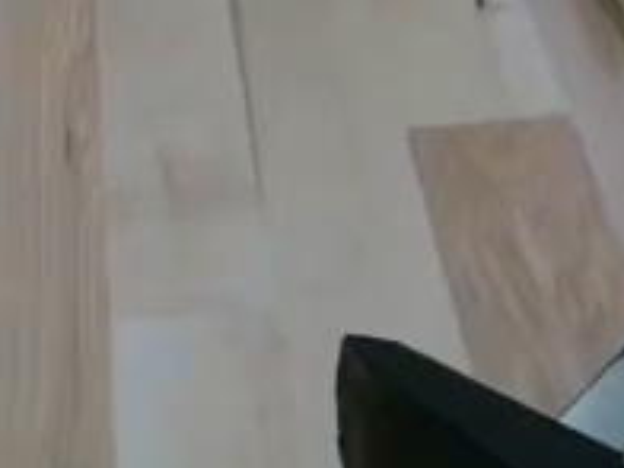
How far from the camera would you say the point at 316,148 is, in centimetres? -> 30.3 centimetres
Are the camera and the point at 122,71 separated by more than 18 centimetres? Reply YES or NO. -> YES
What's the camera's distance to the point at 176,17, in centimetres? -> 33.1 centimetres
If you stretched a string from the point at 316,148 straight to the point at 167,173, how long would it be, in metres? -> 0.043 metres
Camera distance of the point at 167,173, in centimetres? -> 29.5 centimetres
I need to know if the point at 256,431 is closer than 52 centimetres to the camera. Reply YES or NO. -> YES
